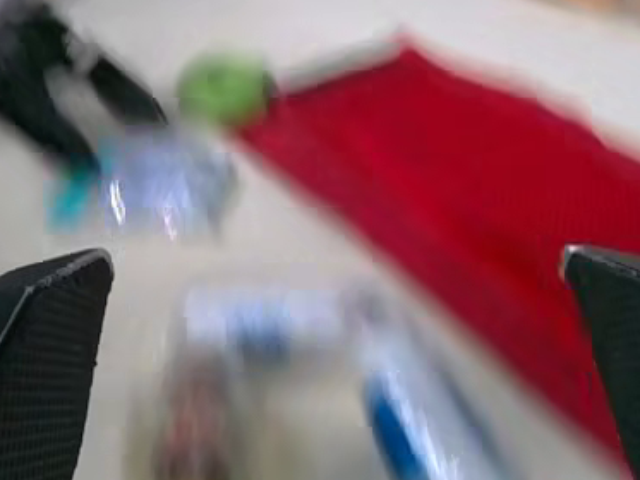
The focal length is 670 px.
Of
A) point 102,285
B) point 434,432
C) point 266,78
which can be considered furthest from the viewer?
point 266,78

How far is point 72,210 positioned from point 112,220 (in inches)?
0.98

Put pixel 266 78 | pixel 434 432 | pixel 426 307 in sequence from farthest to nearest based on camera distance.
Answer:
pixel 266 78
pixel 426 307
pixel 434 432

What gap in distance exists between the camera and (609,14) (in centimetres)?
60.9

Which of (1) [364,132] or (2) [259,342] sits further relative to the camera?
(1) [364,132]

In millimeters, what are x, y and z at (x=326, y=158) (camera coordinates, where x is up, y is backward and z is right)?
(48, -396, 3)

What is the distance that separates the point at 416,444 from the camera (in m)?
0.219

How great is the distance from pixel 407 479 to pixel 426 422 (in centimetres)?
1.9

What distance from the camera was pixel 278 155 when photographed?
40.8cm

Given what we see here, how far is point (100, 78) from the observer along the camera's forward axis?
41.4 centimetres

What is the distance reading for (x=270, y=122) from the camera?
436 mm

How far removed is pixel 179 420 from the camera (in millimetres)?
232

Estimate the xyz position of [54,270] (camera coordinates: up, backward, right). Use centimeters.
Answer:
(-0.4, -8.2, -3.4)

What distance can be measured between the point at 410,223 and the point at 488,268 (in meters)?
0.048

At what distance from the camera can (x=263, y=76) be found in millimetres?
470

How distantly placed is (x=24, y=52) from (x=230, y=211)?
142 millimetres

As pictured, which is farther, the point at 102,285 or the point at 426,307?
the point at 426,307

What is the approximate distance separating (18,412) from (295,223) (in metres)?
0.312

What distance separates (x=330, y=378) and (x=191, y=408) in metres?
0.075

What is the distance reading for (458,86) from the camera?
0.481 metres

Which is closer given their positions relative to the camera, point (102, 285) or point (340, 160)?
point (102, 285)

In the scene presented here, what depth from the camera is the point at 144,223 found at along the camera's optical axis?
14.32 inches

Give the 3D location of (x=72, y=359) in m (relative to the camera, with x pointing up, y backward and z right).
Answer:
(-0.015, -0.084, -0.032)
